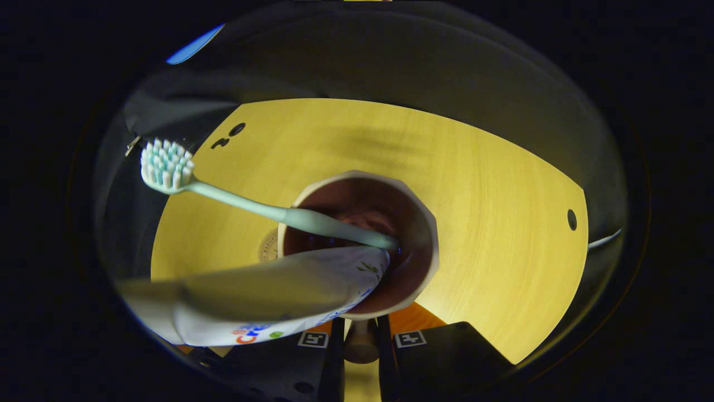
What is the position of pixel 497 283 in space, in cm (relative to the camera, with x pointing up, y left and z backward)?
(-12.7, -20.2, -17.5)

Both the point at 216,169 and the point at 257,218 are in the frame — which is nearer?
the point at 257,218

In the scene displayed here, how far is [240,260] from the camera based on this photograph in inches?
9.03

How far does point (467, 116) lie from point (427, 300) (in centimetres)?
35.9

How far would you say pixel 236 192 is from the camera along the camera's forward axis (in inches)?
11.04

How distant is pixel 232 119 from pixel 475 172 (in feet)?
2.189

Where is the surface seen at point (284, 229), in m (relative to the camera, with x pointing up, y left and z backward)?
(-0.016, 0.042, -0.098)

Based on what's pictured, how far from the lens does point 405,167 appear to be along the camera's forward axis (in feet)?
0.873

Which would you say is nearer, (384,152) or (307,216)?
(307,216)

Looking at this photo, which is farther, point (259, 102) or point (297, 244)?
point (259, 102)

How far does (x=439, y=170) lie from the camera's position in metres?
0.257

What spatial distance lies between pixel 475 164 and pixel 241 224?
41.5 centimetres

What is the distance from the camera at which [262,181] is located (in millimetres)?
284

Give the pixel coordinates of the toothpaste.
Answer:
[261, 301]

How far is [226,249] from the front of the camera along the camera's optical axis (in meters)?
0.238

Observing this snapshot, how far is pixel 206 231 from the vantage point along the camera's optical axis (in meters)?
0.252

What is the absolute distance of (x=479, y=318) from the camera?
159 mm

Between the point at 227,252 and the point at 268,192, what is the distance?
0.138 meters
